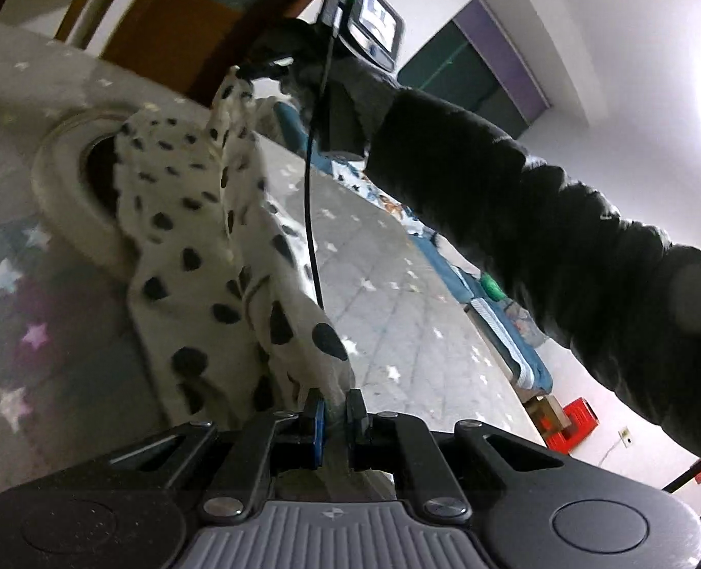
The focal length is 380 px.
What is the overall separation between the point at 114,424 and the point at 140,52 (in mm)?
2504

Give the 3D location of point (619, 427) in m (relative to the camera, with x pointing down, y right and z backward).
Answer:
(1.127, 2.244, -2.382)

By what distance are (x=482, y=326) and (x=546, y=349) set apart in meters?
0.852

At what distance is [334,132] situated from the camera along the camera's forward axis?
1.010 feet

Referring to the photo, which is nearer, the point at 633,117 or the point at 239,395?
the point at 239,395

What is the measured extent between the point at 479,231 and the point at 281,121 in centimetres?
179.4

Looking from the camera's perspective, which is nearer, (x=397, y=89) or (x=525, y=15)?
(x=397, y=89)

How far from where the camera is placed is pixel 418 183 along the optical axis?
0.289 metres

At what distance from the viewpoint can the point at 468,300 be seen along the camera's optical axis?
9.212ft

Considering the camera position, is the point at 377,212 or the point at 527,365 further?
the point at 527,365

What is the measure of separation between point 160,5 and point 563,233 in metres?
2.497

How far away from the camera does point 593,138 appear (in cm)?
306.5

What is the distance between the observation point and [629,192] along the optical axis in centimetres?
270.5

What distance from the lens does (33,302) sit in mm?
153

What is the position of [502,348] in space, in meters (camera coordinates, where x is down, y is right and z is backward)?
(0.442, 1.085, -2.534)

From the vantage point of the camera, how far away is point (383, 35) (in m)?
0.323

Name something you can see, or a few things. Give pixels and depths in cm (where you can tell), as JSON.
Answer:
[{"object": "polka-dot garment", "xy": [194, 233]}, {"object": "star-patterned mat", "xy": [0, 233]}, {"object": "round pale basket", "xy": [69, 187], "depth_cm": 23.6}]

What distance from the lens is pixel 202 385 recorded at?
0.622ft
